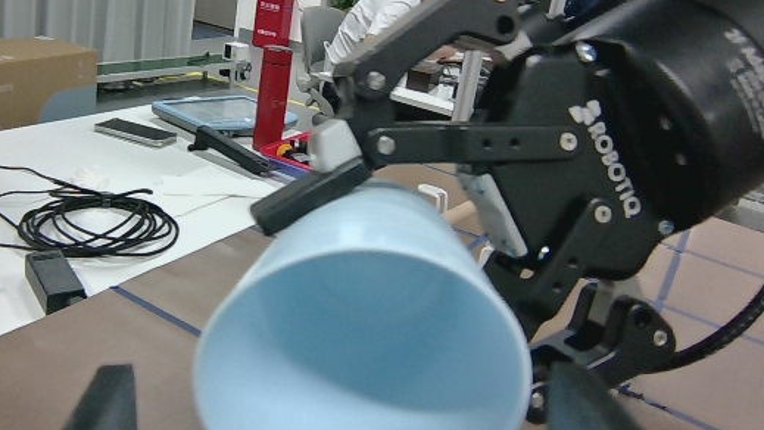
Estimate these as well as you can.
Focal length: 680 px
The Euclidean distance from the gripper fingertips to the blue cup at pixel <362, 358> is 7.1 cm.
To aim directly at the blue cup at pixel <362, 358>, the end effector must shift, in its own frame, down.
